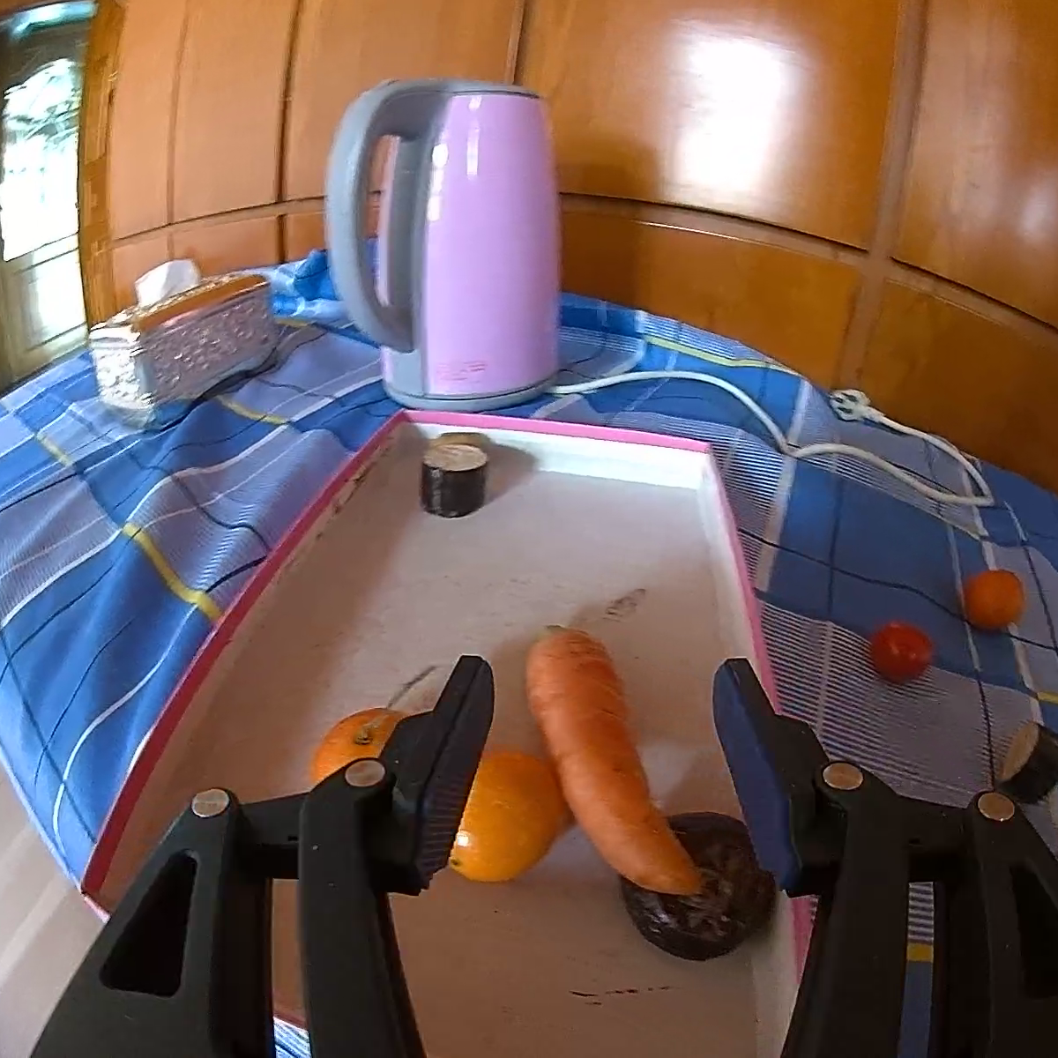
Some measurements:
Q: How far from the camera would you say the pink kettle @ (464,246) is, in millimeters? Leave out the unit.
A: 314
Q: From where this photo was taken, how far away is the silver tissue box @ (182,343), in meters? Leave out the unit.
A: 0.337
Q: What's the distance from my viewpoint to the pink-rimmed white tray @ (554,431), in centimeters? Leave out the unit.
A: 31.1
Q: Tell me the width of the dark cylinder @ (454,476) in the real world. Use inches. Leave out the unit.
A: 1.4
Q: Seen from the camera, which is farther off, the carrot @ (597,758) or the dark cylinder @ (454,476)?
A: dark cylinder
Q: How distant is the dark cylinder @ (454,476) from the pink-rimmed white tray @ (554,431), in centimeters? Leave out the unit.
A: 7.4
